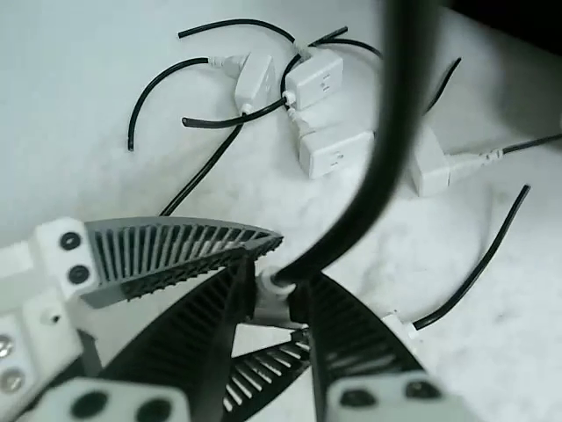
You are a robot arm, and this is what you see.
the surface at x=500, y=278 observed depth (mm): 263
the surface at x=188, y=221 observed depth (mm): 152
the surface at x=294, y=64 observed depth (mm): 356
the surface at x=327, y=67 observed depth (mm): 313
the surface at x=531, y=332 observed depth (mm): 247
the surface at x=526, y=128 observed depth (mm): 316
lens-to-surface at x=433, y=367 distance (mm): 241
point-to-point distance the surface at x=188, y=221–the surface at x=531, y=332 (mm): 226
